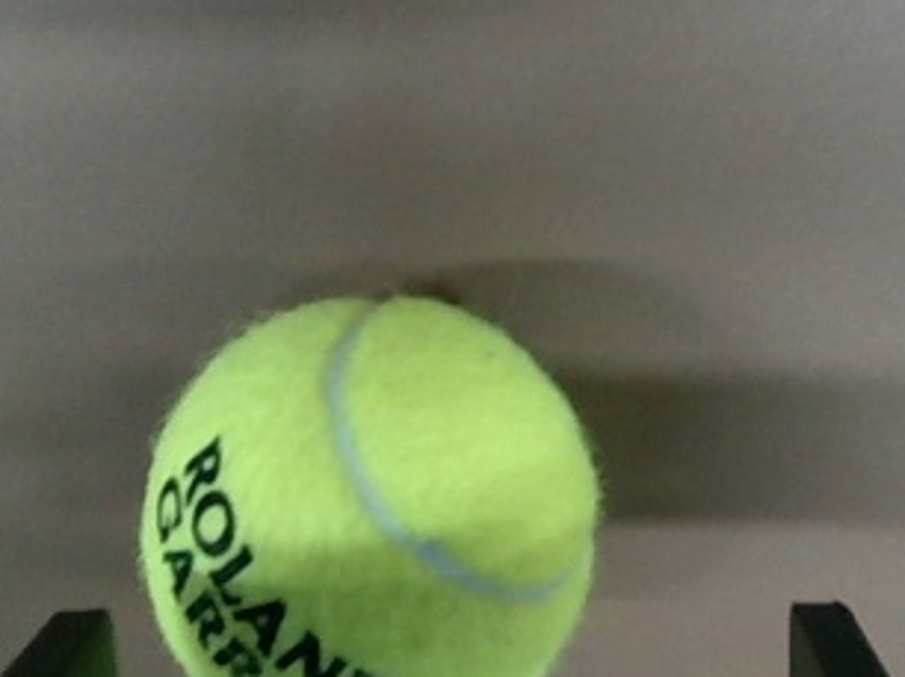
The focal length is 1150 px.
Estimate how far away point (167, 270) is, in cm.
19.5
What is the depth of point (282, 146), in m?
0.185
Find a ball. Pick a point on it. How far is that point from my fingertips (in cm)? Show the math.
Where the fingertips would meet: at (454, 631), depth: about 16.4 cm
Ball: at (377, 498), depth: about 14.9 cm
Forward = object depth - fingertip depth = 14.9 - 16.4 = -1.5 cm
Right of the fingertips: about -0.9 cm
Down from the fingertips: about -2.3 cm
Straight-line distance = sqrt(forward^2 + right^2 + down^2) = sqrt((-1.5)^2 + (-0.9)^2 + (-2.3)^2) = 2.9 cm
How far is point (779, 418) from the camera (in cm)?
19.5
